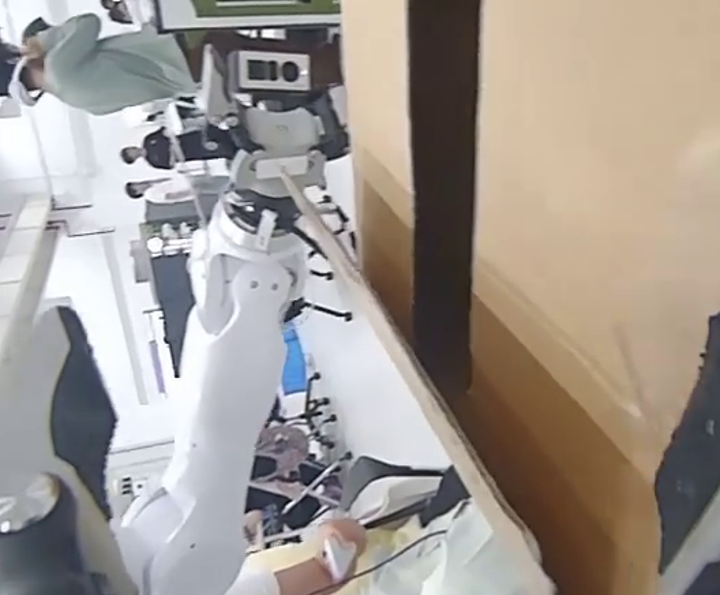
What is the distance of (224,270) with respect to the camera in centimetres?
58.7

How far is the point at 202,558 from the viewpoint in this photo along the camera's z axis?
69.3cm

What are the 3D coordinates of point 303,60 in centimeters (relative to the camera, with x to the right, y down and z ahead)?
(-5.3, -20.2, 55.6)

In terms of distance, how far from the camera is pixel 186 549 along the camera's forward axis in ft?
2.225

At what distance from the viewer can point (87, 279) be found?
6.318 m

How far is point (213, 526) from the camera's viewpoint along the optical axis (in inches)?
26.95

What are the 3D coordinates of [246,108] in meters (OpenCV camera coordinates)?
(-0.089, -0.140, 0.489)

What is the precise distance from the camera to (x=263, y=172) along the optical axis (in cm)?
50.1

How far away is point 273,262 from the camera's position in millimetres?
579

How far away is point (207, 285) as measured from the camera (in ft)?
1.951

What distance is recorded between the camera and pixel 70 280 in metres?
6.330
